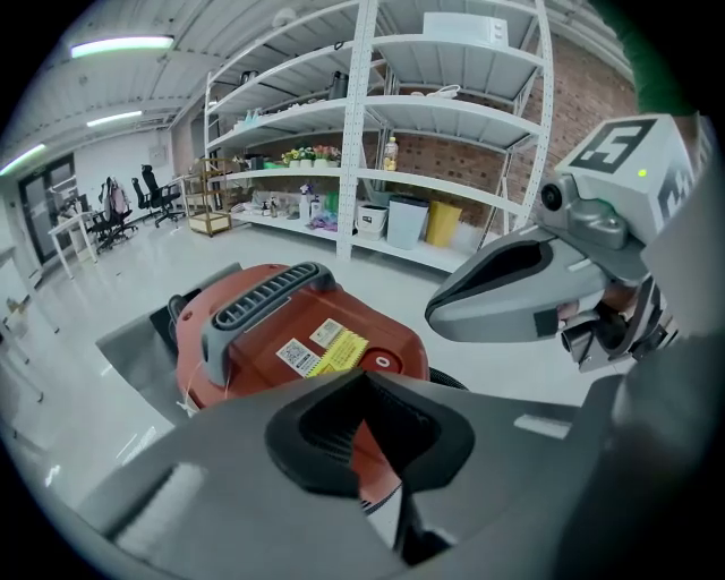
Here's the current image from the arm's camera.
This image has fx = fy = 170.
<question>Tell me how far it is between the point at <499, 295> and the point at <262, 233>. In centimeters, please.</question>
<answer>187.9 cm or so.</answer>
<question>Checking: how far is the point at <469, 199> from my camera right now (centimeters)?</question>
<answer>Close to 114.9 cm.</answer>
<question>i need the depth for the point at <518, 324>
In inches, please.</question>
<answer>Roughly 2.7 in from the viewpoint.</answer>
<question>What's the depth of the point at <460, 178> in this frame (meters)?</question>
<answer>About 1.129 m from the camera.</answer>
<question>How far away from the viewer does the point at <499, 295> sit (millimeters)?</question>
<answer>Roughly 76 mm from the viewpoint.</answer>
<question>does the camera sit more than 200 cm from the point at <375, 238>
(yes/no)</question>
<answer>no</answer>
